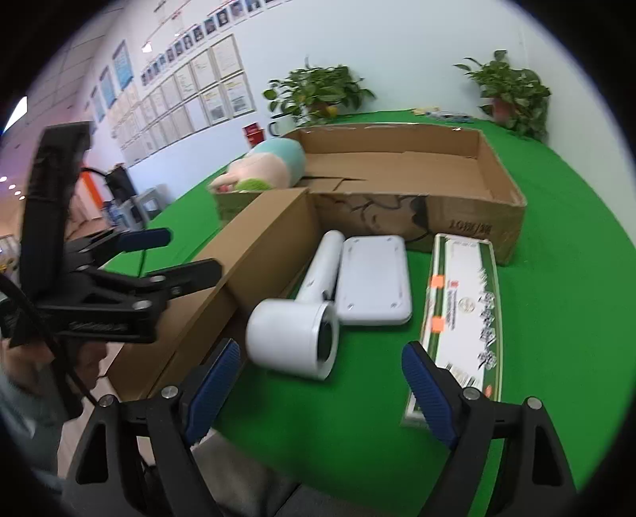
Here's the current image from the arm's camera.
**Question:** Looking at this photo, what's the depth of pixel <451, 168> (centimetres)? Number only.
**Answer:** 38.2

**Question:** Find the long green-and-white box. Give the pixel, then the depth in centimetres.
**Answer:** <465, 310>, 15.4 cm

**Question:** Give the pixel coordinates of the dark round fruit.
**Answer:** not in the image

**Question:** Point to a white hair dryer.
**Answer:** <302, 314>

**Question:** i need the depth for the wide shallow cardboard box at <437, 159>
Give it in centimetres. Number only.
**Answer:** 41.8

